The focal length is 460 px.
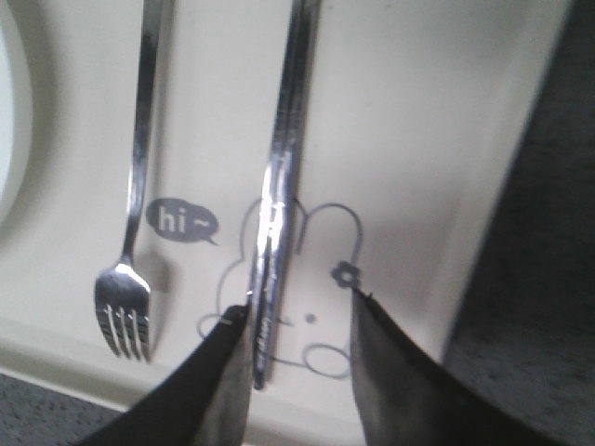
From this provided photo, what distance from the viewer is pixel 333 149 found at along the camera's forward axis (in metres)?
0.172

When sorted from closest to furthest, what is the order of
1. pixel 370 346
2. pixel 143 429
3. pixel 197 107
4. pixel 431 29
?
pixel 143 429 → pixel 370 346 → pixel 431 29 → pixel 197 107

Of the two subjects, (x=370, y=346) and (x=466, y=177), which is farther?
(x=466, y=177)

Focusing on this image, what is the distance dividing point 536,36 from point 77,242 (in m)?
0.192

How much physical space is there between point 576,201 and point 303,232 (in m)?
0.097

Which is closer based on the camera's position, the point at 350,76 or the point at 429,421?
the point at 429,421

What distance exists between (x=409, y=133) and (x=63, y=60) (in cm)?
13.8

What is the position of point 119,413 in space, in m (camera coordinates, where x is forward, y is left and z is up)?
(0.213, 0.081, -0.093)

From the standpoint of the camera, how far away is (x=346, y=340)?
7.28 inches

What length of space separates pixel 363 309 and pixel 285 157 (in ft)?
0.273

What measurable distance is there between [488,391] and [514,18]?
13.6cm

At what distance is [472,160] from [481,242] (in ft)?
0.101

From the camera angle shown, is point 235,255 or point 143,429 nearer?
point 143,429

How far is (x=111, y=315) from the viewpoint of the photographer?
0.191m

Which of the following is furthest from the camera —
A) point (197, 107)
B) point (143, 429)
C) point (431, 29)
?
point (197, 107)

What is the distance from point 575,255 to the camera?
164 mm

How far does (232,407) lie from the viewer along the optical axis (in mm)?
88

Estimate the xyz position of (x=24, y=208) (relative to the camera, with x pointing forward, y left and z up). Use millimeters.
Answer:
(201, 117, 2)

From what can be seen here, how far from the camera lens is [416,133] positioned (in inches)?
6.49

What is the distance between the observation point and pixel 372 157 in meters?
0.170

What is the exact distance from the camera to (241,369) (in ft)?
0.313

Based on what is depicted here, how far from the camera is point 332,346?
18.7 cm

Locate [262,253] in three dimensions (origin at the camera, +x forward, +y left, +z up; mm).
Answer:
(184, 13, -17)
